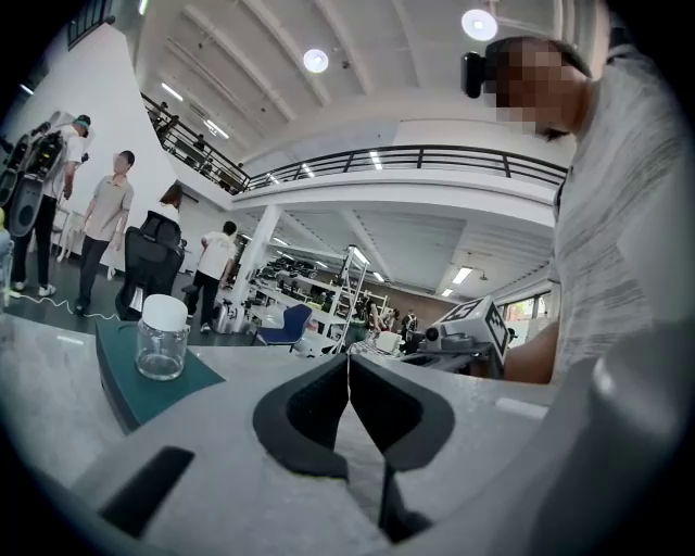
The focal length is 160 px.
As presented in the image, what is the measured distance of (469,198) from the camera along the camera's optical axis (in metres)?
1.50

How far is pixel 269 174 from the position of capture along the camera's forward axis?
4174 mm

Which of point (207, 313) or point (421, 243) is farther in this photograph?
point (421, 243)

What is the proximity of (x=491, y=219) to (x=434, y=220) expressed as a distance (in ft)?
3.43

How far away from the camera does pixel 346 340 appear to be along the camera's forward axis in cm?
266.3

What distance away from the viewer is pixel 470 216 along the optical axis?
5.252 feet

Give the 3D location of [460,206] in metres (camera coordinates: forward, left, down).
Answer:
(1.535, -1.249, -0.737)

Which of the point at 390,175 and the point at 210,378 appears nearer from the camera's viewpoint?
the point at 210,378

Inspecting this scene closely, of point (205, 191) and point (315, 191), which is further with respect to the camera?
point (205, 191)

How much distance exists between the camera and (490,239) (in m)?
2.22

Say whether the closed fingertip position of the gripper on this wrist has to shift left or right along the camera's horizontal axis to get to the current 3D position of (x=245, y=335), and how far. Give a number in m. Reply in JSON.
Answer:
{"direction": "left", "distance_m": 1.640}

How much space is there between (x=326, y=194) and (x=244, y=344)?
2.58 meters

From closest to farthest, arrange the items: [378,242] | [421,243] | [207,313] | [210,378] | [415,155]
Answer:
[210,378] → [207,313] → [415,155] → [421,243] → [378,242]

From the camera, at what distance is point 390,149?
7.968 ft

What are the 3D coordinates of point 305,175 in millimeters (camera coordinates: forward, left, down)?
(3489, 1007, -2327)

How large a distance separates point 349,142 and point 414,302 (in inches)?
237.92

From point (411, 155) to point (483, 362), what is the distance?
120.59 inches

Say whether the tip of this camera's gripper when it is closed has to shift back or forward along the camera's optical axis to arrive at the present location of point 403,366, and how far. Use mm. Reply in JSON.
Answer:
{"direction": "back", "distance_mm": 28}

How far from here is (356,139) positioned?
4622mm

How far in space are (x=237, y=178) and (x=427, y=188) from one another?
600.5 cm

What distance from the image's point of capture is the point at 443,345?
17.6cm

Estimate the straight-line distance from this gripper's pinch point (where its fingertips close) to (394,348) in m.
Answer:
2.65

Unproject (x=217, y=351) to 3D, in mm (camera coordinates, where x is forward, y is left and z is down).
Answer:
(469, 473, 284)

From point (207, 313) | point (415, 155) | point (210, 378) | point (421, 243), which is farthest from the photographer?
point (421, 243)

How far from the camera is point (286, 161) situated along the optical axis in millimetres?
5826

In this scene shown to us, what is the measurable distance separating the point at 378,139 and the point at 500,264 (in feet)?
16.49

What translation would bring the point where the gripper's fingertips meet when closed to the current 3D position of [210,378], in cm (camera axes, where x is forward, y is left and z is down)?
(7.4, 22.3, 11.1)
